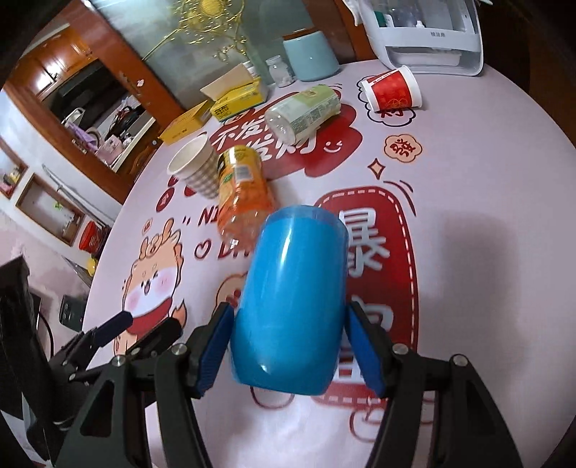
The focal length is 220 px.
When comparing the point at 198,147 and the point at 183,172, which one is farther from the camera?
the point at 198,147

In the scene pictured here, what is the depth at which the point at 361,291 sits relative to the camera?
0.575 feet

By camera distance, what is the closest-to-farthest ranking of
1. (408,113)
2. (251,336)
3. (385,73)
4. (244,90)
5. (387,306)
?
(251,336)
(387,306)
(385,73)
(408,113)
(244,90)

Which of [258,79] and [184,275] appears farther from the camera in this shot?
[258,79]

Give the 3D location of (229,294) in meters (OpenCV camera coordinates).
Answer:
(-0.063, 0.050, 0.227)

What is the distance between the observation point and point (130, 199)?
535mm

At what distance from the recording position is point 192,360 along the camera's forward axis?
0.235ft

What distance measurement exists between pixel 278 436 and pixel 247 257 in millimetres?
187

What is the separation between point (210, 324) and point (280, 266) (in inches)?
1.84

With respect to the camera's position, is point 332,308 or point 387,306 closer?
point 332,308

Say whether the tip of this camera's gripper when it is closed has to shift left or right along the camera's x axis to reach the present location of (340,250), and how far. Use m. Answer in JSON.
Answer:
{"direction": "right", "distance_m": 0.029}

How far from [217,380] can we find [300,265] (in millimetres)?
163

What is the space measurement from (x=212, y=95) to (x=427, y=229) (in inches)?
21.78

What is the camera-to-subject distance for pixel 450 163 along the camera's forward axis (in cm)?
18.9

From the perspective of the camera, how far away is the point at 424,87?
0.27 m

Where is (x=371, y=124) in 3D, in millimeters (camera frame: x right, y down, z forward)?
(118, -177, 264)

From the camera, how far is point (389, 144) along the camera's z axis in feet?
0.77

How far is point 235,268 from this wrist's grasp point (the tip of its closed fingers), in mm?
126

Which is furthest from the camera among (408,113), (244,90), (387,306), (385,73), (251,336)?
(244,90)

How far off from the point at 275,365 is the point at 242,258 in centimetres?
16.3

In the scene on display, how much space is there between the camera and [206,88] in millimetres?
406

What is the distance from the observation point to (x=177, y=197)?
0.38m

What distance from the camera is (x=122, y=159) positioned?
3.487 feet

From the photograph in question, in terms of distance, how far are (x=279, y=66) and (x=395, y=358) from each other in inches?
23.62

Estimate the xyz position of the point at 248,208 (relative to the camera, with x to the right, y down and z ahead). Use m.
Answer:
(-0.035, -0.035, 0.189)

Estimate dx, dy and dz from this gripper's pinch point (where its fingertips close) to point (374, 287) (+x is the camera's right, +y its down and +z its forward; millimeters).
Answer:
(71, -3, 43)

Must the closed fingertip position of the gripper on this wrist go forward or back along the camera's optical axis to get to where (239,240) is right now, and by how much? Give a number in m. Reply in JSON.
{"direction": "forward", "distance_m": 0.083}
